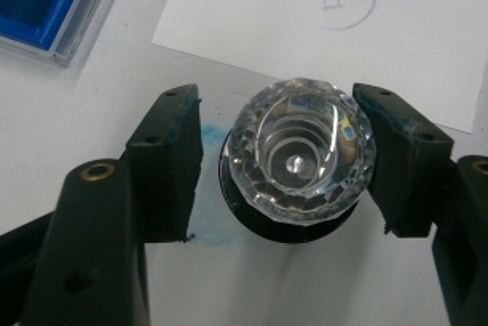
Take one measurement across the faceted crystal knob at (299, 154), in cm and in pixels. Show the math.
Physical size ≈ 3.9 cm
Edges: (261, 212), (342, 91)
Size in pixels = √((342 - 261)² + (212 - 91)²) = 146 px
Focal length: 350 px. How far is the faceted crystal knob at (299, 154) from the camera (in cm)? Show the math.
Distance = focal length × physical size / size in pixels = 350 × 3.9 / 146 = 9.3 cm
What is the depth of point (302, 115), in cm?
9.3
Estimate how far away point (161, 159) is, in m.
0.079
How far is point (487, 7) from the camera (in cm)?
15.7
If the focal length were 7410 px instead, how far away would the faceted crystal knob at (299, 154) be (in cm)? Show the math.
Distance = focal length × physical size / size in pixels = 7410 × 3.9 / 146 = 197.9 cm
